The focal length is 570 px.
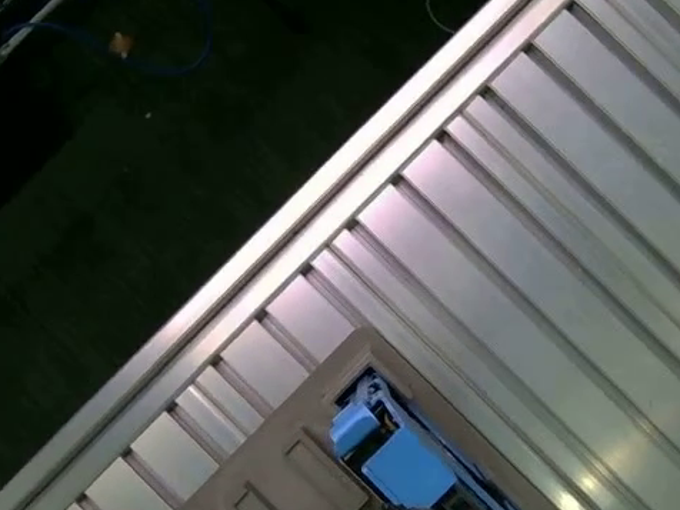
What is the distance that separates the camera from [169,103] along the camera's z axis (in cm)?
121.1

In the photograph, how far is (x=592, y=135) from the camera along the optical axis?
35.1 cm

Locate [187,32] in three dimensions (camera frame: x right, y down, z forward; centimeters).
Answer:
(-31.5, -46.3, 122.4)

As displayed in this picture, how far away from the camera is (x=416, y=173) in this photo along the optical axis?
1.169 feet

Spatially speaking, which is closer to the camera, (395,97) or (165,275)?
(395,97)

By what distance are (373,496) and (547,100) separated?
0.27 metres

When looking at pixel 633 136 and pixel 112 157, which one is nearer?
pixel 633 136

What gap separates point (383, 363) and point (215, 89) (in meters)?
1.00

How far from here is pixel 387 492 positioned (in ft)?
0.60

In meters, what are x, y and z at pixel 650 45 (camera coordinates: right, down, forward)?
(0.197, -0.133, 0.353)

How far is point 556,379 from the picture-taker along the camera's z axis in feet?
1.11

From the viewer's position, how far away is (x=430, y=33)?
3.922ft

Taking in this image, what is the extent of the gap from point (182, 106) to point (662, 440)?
1.11 metres

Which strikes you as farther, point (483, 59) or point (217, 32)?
point (217, 32)

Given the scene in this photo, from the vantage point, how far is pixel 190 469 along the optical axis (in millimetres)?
344

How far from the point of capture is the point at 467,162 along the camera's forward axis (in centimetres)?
35.7

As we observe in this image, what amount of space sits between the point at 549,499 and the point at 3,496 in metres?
0.34

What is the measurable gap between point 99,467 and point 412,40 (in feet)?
3.50

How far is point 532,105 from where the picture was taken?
355 mm

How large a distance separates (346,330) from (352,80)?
938 mm

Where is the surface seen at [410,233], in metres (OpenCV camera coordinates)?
(0.044, -0.013, 0.352)
